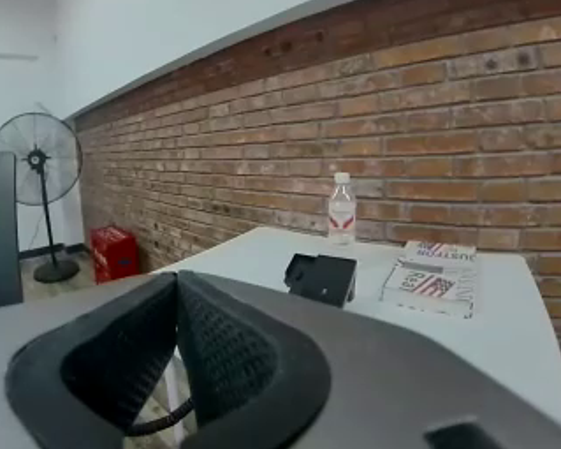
Input: Need depth of pixel (x=102, y=178) from the camera.
(A) 1.8 metres
(B) 0.9 metres
(C) 0.5 metres
Output: A
Input: distance camera pixel (x=62, y=13)
(A) 0.9 metres
(B) 1.4 metres
(C) 2.1 metres
(D) 3.2 metres
Output: B
Input: Not the pixel distance, the real one: how far is pixel (x=222, y=73) from pixel (x=16, y=80)?
(A) 3.9 metres
(B) 2.4 metres
Output: B
Input: When you look at this picture and think about how far things are from the camera, which would you say is nearer, pixel (x=222, y=73) or pixel (x=145, y=118)?
(A) pixel (x=222, y=73)
(B) pixel (x=145, y=118)
Output: A
Input: Distance from camera to pixel (x=62, y=301): does it exceed 0.1 metres?
(A) No
(B) Yes
Output: A
Input: I want to know how far pixel (x=145, y=118) is from pixel (x=62, y=13).
(A) 12.0 metres
(B) 1.9 metres
(C) 6.5 metres
(D) 3.5 metres
Output: B
Input: Work out how far pixel (x=16, y=80) is from the camera's viewpoint.
(A) 3.2 metres
(B) 4.8 metres
(C) 1.4 metres
(D) 2.1 metres
Output: C
